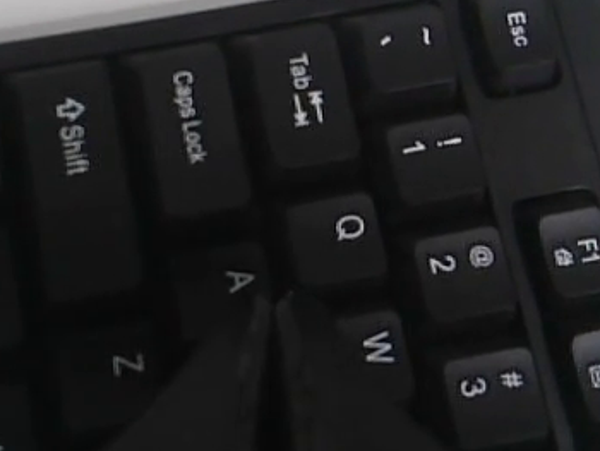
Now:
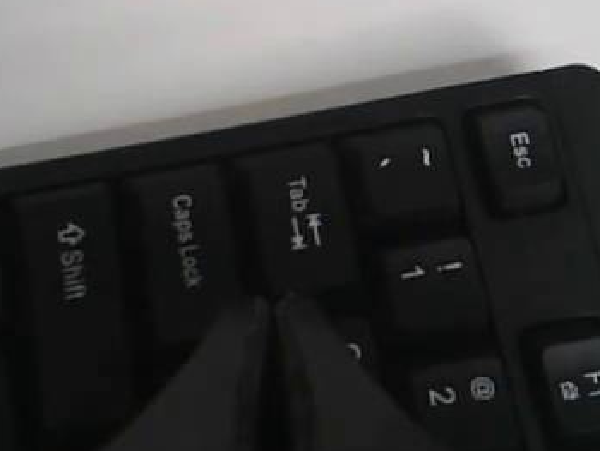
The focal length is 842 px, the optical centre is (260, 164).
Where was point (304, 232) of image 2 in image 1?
[306, 109]
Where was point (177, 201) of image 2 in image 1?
[178, 77]
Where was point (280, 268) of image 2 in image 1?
[284, 144]
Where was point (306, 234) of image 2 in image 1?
[308, 111]
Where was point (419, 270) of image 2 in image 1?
[419, 145]
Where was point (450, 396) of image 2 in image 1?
[450, 264]
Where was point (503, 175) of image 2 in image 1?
[500, 54]
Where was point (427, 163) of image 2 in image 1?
[427, 42]
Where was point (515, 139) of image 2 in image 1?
[512, 18]
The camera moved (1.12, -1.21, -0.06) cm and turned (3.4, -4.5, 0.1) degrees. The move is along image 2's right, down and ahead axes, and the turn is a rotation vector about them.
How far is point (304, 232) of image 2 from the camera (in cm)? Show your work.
Match in image 1: (306, 109)
Lens distortion: small
Without the rotation = (306, 109) rotated by (-3.4, 4.5, -0.1) degrees = (373, 159)
Parallax in y = 159 − 232 = -73 px
Pixels from centre = 159 − 164 = -5 px
Depth = (focal length × move down − pixels from centre × move ahead) ÷ parallax = (842 × (-1.21) − (-5) × (-0.06)) ÷ (-73) = (-1018.82 − 0.3) ÷ (-73) = -1019.12 ÷ (-73) = 14.0 cm
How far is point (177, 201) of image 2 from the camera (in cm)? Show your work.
Match in image 1: (178, 77)
Lens distortion: small
Without the rotation = (178, 77) rotated by (-3.4, 4.5, -0.1) degrees = (245, 128)
Parallax in y = 128 − 201 = -73 px
Pixels from centre = 128 − 164 = -36 px
Depth = (focal length × move down − pixels from centre × move ahead) ÷ parallax = (842 × (-1.21) − (-36) × (-0.06)) ÷ (-73) = (-1018.82 − 2.16) ÷ (-73) = -1020.98 ÷ (-73) = 14.0 cm
